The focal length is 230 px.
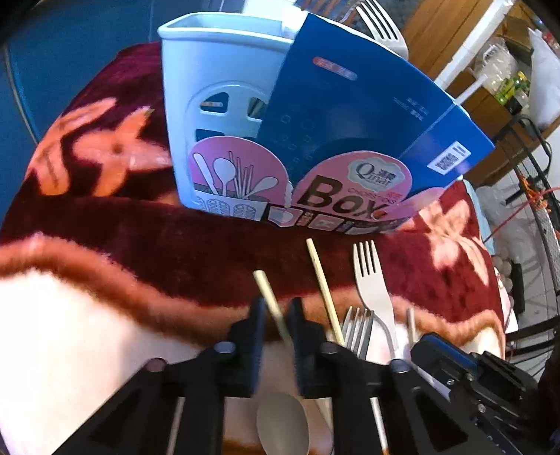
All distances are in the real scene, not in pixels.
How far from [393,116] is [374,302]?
116mm

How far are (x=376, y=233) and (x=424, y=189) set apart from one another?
0.062 metres

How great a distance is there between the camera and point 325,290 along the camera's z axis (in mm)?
131

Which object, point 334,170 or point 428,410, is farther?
point 334,170

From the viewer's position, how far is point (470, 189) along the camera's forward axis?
409 millimetres

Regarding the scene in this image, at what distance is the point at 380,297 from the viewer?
0.143 metres

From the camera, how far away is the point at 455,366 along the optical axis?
0.088m

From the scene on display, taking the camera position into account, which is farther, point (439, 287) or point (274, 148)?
point (439, 287)

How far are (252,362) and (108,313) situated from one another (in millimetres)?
89

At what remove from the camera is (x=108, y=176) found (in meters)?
0.146

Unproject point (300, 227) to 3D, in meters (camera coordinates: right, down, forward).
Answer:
(0.014, 0.000, 0.150)

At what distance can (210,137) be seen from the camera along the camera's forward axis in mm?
89

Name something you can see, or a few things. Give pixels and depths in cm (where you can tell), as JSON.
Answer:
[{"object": "blue counter", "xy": [63, 63]}, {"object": "white plastic fork", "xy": [373, 286], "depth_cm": 14.5}, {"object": "spoon", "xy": [283, 431], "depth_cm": 8.5}, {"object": "metal fork", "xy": [354, 331], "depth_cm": 12.7}, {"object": "pale blue utensil box", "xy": [217, 112], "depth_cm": 8.2}, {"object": "wire rack", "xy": [544, 212]}]

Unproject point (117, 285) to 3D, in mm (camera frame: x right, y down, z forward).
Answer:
(-92, 31, 103)

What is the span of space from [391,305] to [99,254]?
19.6 centimetres

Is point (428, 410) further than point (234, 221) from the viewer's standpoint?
No

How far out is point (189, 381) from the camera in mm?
57

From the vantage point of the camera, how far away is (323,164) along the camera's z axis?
0.098 meters
